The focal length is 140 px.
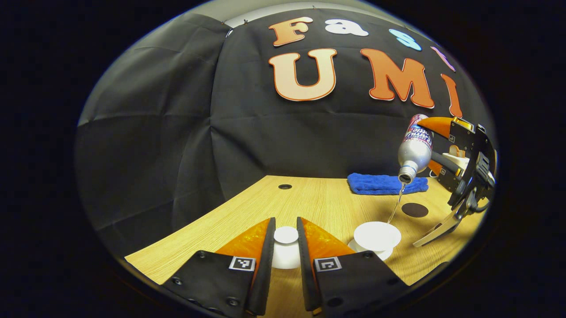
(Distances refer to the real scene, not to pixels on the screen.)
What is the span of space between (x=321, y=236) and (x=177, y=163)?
1.865 ft

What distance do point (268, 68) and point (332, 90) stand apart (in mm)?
330

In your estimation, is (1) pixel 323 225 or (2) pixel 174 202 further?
(2) pixel 174 202

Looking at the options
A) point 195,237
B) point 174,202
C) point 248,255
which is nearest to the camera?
point 248,255

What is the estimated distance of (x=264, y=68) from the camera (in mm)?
539

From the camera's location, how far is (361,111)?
0.50m

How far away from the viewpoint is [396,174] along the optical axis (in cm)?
52.6

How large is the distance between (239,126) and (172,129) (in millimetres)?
325

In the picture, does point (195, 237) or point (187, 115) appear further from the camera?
point (187, 115)

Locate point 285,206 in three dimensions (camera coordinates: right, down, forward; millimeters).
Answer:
(6, 151, 410)

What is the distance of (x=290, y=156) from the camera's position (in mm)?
675

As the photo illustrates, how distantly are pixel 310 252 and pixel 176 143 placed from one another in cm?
58.5

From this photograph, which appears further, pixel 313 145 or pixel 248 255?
pixel 313 145

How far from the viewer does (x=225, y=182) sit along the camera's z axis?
0.72 m

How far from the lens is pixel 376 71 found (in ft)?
1.28

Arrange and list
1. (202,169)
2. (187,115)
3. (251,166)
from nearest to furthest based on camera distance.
(187,115)
(202,169)
(251,166)

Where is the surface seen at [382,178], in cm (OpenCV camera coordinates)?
(42.9, 7.7, 50.3)

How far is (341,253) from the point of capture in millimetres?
74

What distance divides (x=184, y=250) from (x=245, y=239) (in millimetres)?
207

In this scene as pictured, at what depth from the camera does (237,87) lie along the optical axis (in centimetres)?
58.1

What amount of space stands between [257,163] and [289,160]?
0.16 m

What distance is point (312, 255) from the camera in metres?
0.08

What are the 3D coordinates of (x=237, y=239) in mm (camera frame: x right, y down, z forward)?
(-38, 72, 97)
